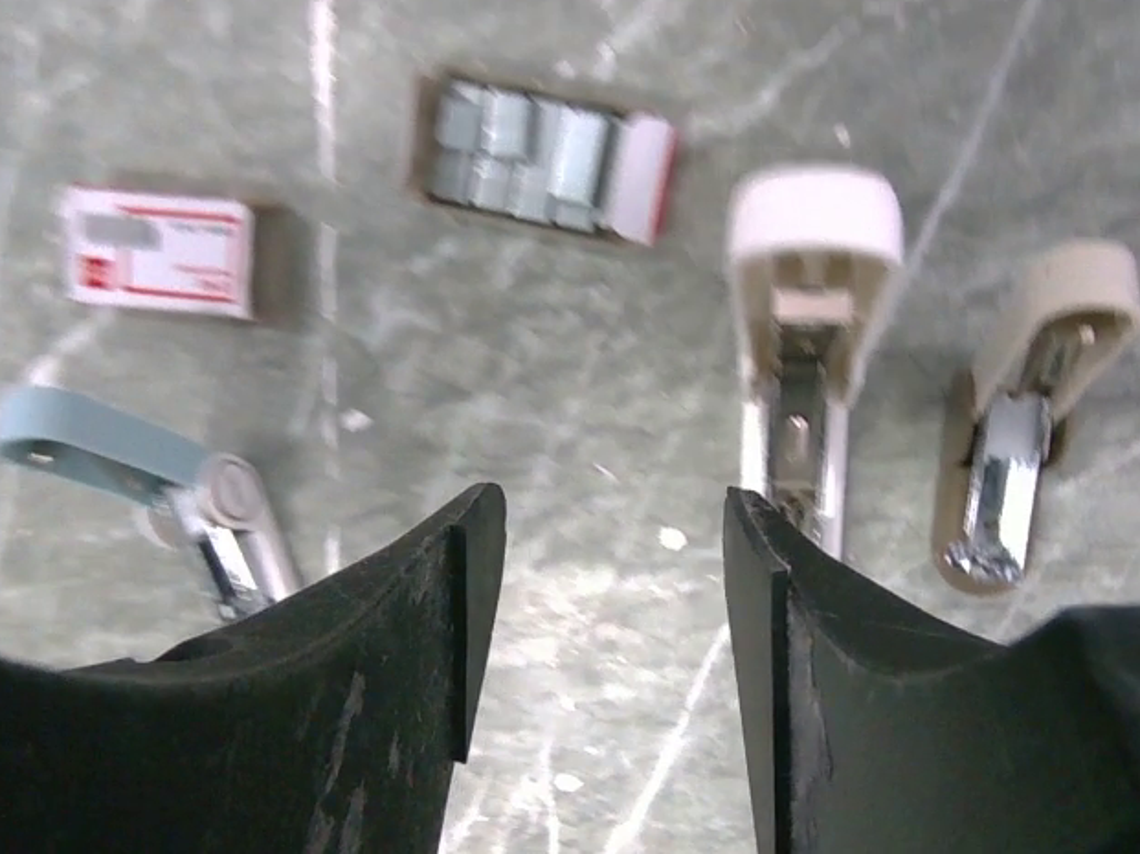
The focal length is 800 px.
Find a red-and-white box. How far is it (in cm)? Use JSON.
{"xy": [156, 247], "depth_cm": 25.2}
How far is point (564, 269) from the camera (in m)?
0.248
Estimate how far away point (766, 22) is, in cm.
22.9
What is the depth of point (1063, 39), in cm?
21.7
